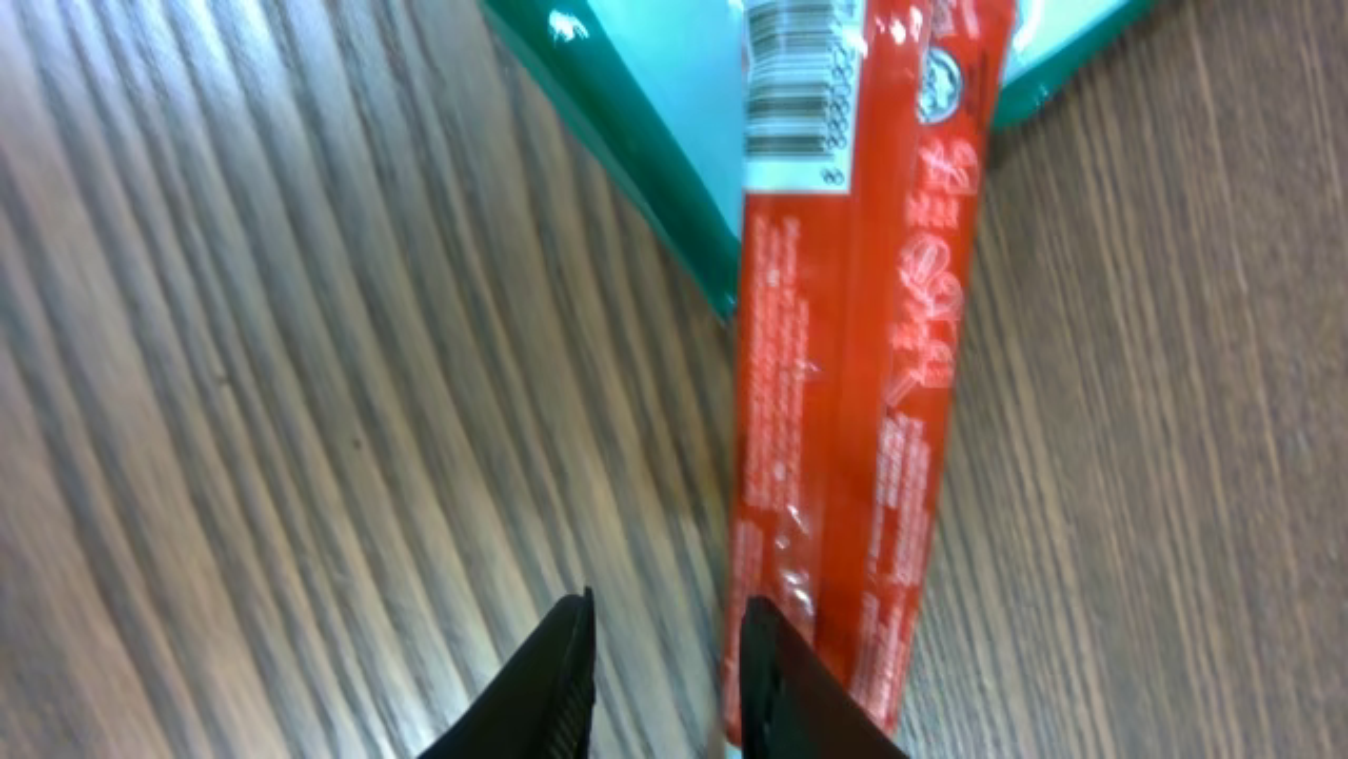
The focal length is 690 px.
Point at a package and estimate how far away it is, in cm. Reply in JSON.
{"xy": [868, 125], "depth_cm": 7.5}
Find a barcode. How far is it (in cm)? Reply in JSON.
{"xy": [803, 30], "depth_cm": 7.5}
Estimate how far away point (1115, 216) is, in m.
0.101
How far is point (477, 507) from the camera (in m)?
0.114
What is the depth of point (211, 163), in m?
0.107
